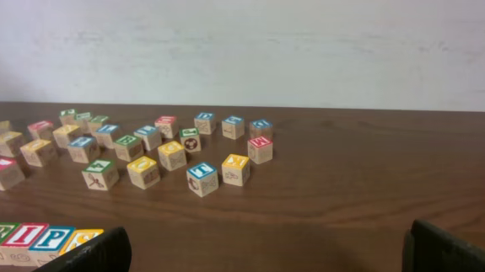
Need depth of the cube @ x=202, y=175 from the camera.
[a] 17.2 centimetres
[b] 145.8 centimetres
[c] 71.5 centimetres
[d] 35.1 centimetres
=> d
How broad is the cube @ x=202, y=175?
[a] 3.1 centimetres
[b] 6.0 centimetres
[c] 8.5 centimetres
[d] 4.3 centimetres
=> d
